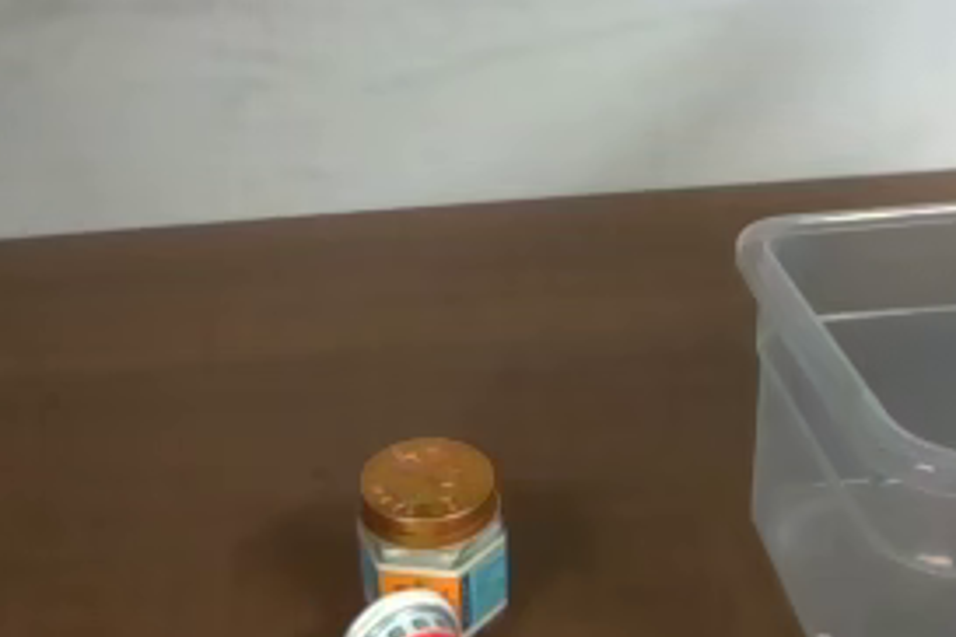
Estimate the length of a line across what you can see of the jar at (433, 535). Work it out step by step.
Physical size ≈ 4.0 cm
Endpoints: (362, 535), (502, 535)
Apparent size = 502 - 362 = 140 px
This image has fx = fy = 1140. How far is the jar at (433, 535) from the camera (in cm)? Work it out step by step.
Distance = focal length * physical size / apparent size = 1140 * 4.0 / 140 = 32.6 cm
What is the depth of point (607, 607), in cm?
35.1
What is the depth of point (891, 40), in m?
0.589
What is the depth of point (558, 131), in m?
0.608
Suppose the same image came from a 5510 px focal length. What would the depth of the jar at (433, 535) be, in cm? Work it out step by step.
Distance = focal length * physical size / apparent size = 5510 * 4.0 / 140 = 157.4 cm
